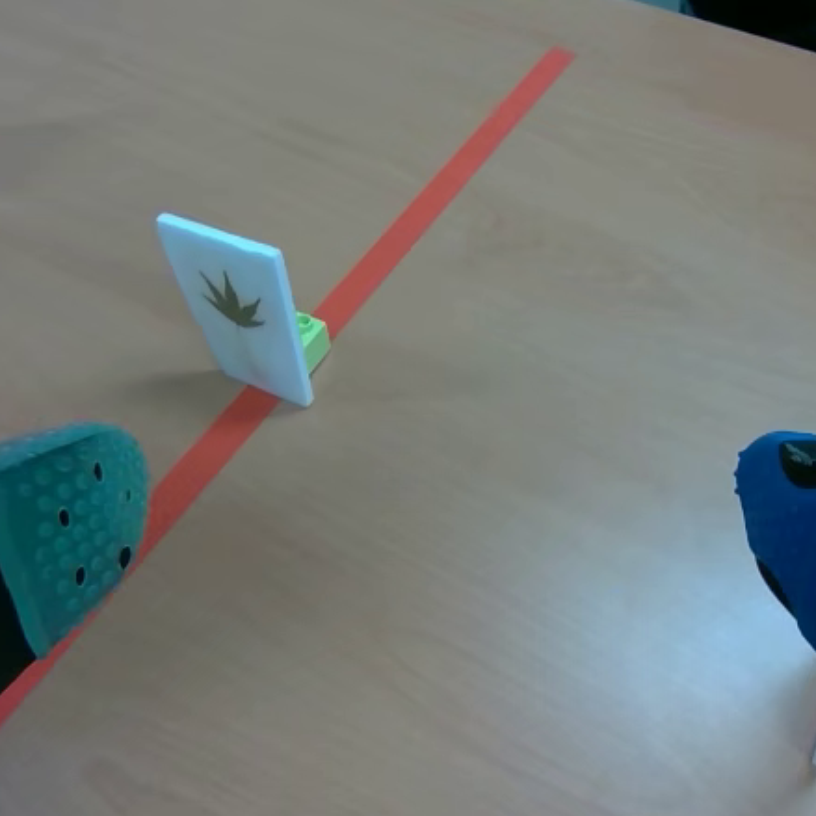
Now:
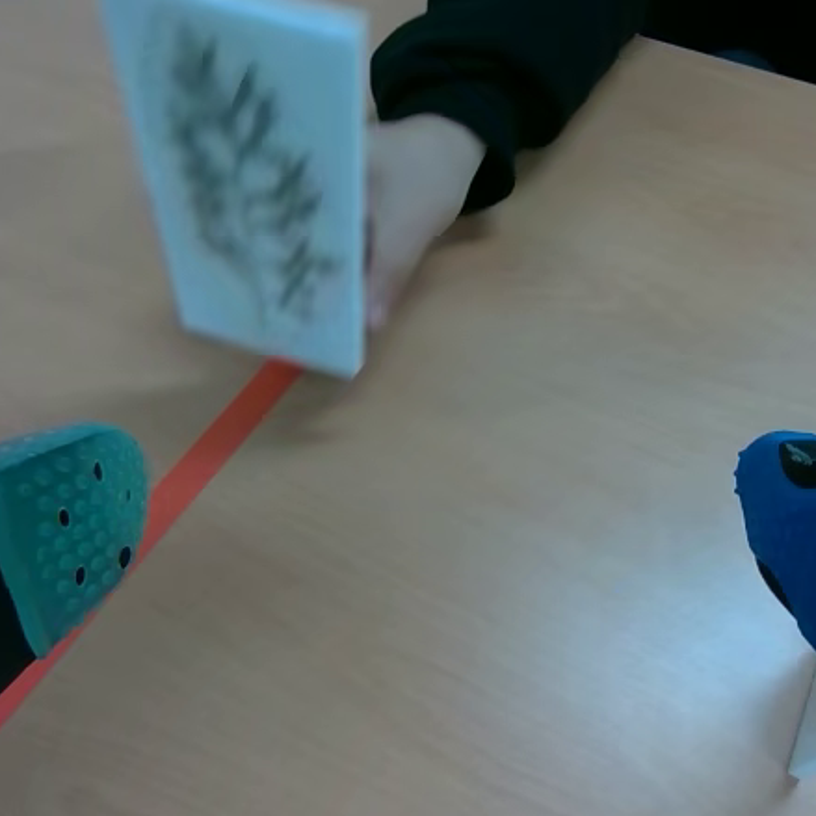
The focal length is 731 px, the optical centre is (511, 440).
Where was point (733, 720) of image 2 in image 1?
[755, 708]
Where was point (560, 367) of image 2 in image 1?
[582, 348]
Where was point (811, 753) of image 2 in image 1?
out of view
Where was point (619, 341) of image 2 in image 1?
[643, 322]
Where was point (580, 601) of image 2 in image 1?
[601, 585]
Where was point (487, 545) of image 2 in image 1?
[508, 527]
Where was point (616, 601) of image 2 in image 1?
[637, 586]
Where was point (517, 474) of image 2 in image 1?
[538, 456]
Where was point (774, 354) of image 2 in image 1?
[801, 337]
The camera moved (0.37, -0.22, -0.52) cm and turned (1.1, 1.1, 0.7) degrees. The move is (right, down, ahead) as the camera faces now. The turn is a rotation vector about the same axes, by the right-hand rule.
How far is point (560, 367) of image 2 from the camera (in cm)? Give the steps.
Match in image 1: (582, 348)
Lens distortion: small
Without the rotation = (582, 348) rotated by (-1.1, -1.1, -0.7) degrees = (567, 362)
Shift in x = 567 - 560 = 7 px, too small to triangulate
Estimated depth ≈ 39.6 cm
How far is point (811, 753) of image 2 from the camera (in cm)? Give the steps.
Match in image 1: out of view, so can't triangulate
Estimated depth ≈ 26.6 cm
